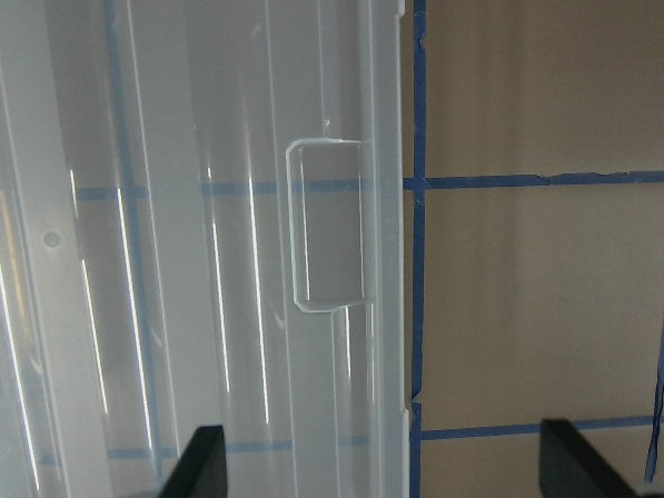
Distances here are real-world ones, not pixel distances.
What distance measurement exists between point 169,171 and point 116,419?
23.0 centimetres

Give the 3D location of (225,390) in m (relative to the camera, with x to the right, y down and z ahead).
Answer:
(-0.096, 0.128, 0.470)

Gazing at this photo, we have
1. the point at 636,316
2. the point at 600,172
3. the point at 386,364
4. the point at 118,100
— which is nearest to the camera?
the point at 386,364

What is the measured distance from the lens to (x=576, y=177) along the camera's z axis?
0.445 meters

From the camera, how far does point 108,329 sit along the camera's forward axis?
0.451 m

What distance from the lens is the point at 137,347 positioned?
45.6cm

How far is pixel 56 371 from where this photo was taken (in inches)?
17.67

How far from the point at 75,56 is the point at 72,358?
9.82 inches

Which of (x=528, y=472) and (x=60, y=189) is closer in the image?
(x=60, y=189)

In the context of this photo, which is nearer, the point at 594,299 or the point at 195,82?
the point at 195,82

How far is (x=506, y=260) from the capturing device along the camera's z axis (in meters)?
0.458

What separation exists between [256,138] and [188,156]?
0.187 ft

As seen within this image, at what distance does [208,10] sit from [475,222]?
0.278 metres

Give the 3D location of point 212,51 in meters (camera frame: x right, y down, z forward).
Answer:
(-0.093, -0.155, 0.407)

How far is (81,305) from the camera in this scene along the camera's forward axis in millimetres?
443

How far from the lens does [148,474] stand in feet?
1.584

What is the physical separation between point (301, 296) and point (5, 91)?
11.19 inches

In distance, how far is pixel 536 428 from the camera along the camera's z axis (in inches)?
19.53

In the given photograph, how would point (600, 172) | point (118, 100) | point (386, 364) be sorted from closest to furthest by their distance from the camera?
point (386, 364), point (118, 100), point (600, 172)

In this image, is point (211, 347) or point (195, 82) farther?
point (211, 347)

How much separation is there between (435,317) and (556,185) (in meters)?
0.157

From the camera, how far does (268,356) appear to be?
1.526ft

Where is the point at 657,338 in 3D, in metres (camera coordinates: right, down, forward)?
(0.309, 0.085, 0.483)
